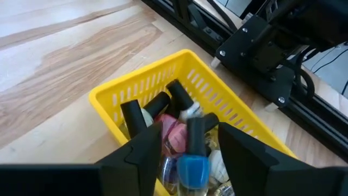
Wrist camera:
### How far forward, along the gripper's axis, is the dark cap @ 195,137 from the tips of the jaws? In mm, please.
17

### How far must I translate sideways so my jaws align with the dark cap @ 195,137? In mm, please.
right: 5

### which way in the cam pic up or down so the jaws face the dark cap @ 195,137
down

